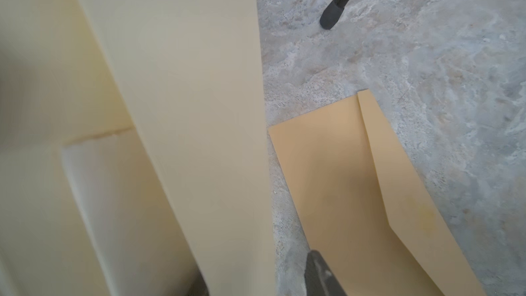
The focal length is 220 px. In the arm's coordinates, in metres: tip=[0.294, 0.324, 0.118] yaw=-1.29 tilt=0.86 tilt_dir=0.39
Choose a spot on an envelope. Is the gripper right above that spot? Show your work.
Envelope: pixel (372, 222)
Going straight down, the gripper lands at: (279, 246)
Error right in the picture ~ 0.080 m
Error up in the picture ~ 0.018 m
Picture right, in the arm's axes = (cos(yaw), sin(yaw)) = (cos(-1.29), sin(-1.29)) = (0.277, -0.961)
Picture up, in the arm's axes = (-sin(yaw), cos(yaw)) = (0.961, 0.277)
Move = error right * picture right + error up * picture up = 0.080 * (0.277, -0.961) + 0.018 * (0.961, 0.277) = (0.039, -0.072) m
New position = tip + move = (0.294, 0.324) + (0.039, -0.072) = (0.333, 0.252) m
Length of the move = sqrt(0.039**2 + (-0.072)**2) = 0.082 m
Lined up (within 0.02 m)? 0.082 >= 0.02, so no
